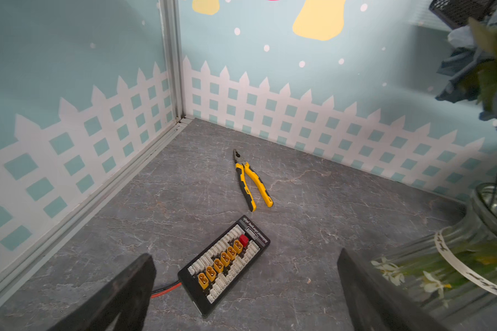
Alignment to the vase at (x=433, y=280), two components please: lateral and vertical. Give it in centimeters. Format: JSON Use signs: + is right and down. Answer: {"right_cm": 23.6, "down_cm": 14.4}
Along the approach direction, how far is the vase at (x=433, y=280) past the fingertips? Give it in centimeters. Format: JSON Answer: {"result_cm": 8.1}
